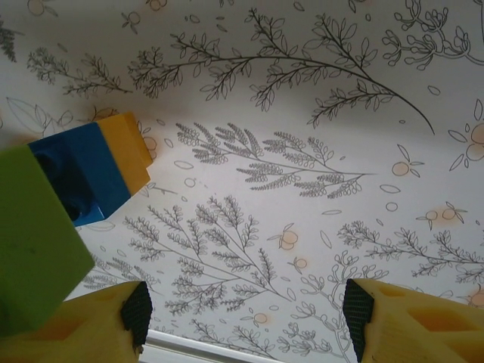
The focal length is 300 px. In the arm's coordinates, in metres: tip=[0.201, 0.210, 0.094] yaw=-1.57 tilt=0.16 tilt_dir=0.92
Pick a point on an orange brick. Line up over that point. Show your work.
Orange brick: at (128, 151)
Spot straight below the gripper: (264, 194)
Gap right in the picture ≈ -0.065 m
Gap up in the picture ≈ 0.031 m
Picture right, in the arm's axes = (cos(yaw), sin(yaw)) = (cos(-1.57), sin(-1.57)) = (0.001, -1.000)
Picture up, in the arm's axes = (-sin(yaw), cos(yaw)) = (1.000, 0.001)
Move = gap right × picture right + gap up × picture up = -0.065 × (0.001, -1.000) + 0.031 × (1.000, 0.001) = (0.031, 0.065) m
New position = tip + move = (0.201, 0.210) + (0.031, 0.065) = (0.232, 0.275) m
Length of the move = √(0.031² + 0.065²) = 0.072 m
Lined up already (within 0.02 m)? 0.072 ≥ 0.02, so no
